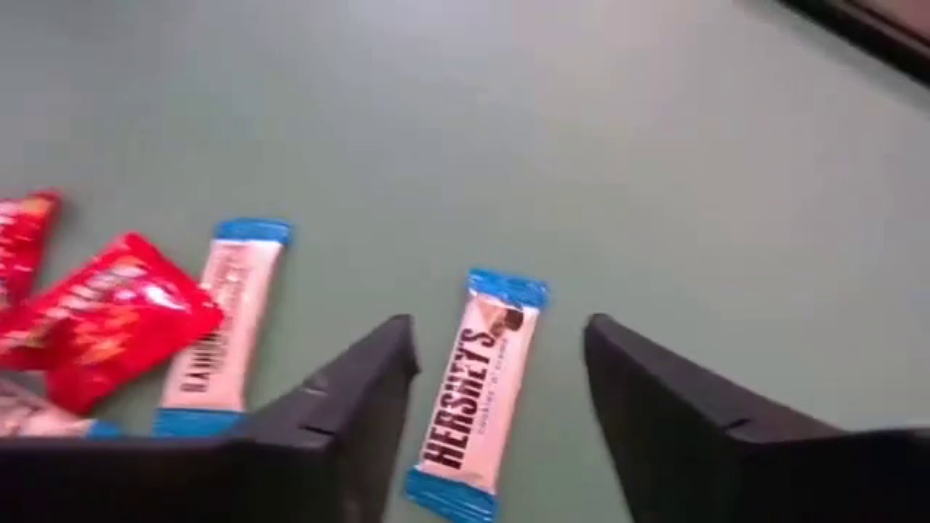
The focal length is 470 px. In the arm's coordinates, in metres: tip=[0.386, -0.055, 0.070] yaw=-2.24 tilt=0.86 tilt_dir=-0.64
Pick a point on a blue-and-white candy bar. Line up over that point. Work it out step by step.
Blue-and-white candy bar: at (472, 381)
Where the gripper would land: (496, 410)
Error right in the picture ~ -0.009 m
Error up in the picture ~ 0.011 m
Picture right, in the arm's axes = (cos(yaw), sin(yaw)) = (cos(-2.24), sin(-2.24)) = (-0.620, -0.784)
Picture up, in the arm's axes = (-sin(yaw), cos(yaw)) = (0.784, -0.620)
Move = error right * picture right + error up * picture up = -0.009 * (-0.620, -0.784) + 0.011 * (0.784, -0.620) = (0.014, 0.000) m
New position = tip + move = (0.386, -0.055) + (0.014, 0.000) = (0.400, -0.055) m
Distance to move = sqrt(0.014**2 + 0.000**2) = 0.014 m
Lined up before moving (within 0.02 m)? 0.014 < 0.02, so yes
